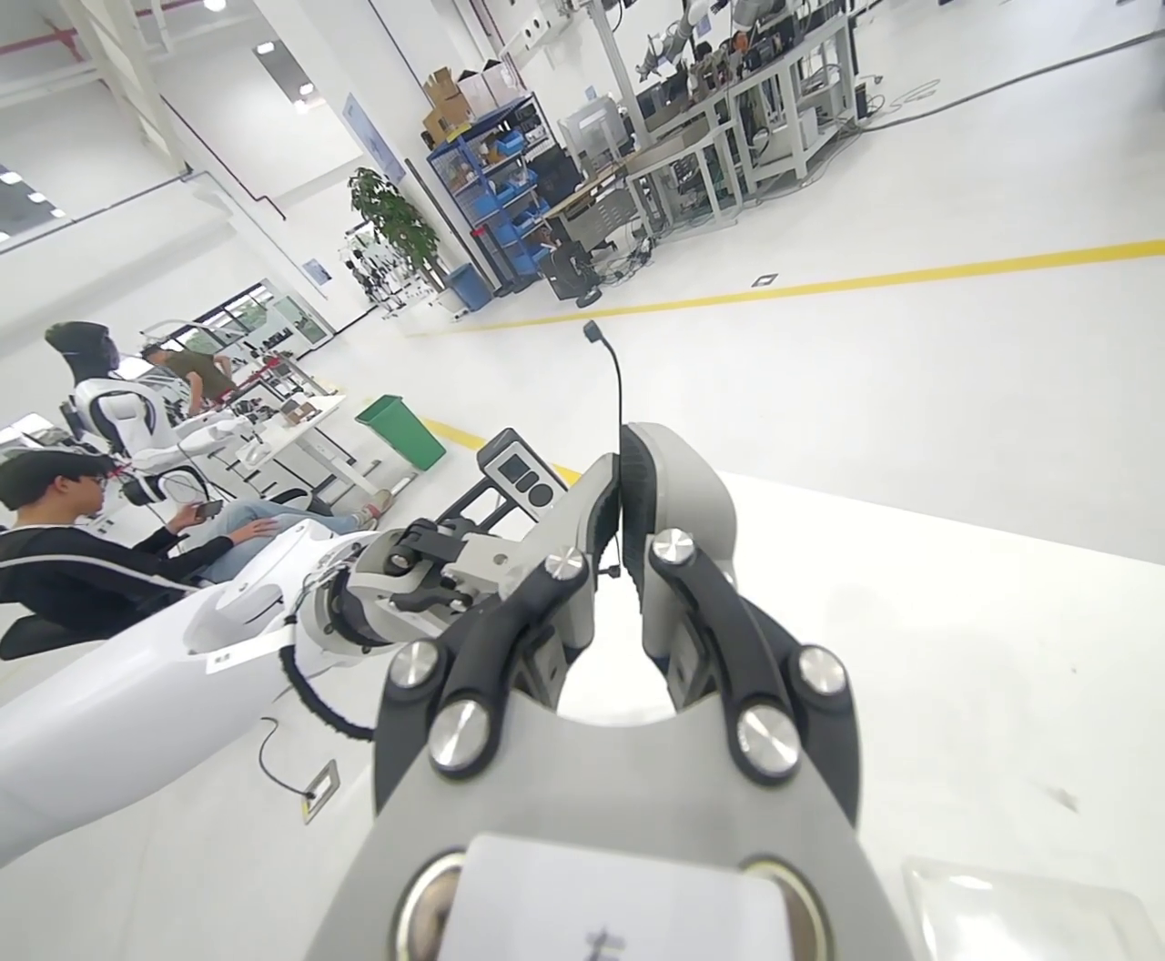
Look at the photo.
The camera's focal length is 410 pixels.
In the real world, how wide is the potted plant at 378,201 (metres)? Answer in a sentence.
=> The potted plant at 378,201 is approximately 0.520 metres in width.
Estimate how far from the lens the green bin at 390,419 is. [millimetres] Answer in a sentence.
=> The estimated depth of the green bin at 390,419 from the camera is 2366 millimetres.
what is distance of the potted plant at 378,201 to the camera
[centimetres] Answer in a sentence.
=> In this image, the depth of the potted plant at 378,201 is roughly 444.5 centimetres.
